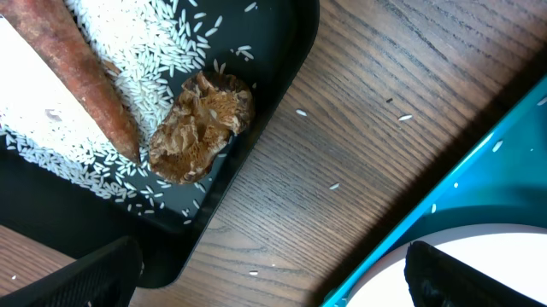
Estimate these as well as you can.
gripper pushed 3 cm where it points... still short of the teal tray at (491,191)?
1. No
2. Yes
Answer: 2.
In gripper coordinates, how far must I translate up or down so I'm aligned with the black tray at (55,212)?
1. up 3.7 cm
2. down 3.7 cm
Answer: 2.
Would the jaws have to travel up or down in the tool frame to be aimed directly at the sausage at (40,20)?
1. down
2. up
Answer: 2.
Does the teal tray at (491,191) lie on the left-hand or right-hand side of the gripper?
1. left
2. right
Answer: 2.
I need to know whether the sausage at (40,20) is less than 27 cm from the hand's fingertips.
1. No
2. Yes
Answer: 2.
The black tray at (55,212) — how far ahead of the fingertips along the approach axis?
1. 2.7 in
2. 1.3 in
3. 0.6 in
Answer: 1.
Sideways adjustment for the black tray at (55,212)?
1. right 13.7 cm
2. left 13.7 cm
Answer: 2.
